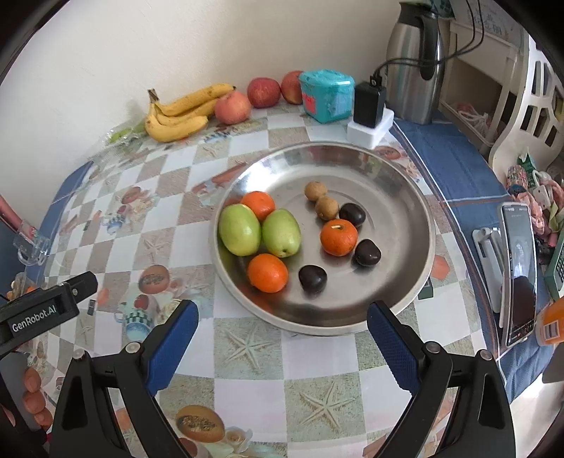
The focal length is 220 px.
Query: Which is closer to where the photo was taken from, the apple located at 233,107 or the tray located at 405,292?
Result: tray
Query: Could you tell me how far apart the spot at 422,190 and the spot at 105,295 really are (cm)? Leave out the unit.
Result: 46.7
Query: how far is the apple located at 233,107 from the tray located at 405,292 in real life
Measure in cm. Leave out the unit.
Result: 39.7
